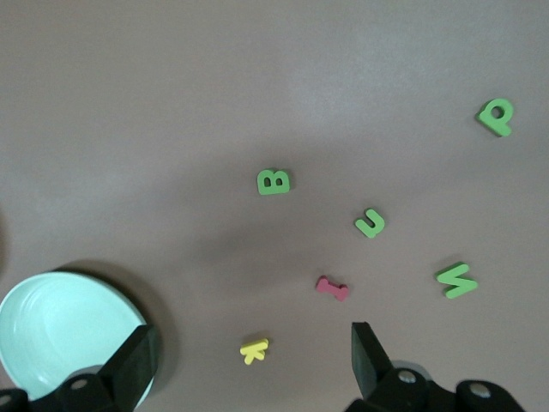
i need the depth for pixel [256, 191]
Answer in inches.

13

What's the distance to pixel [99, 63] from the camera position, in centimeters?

33

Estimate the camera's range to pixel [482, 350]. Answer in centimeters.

36

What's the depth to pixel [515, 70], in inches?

11

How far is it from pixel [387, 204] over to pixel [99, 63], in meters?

0.32

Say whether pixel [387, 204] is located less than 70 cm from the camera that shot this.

yes

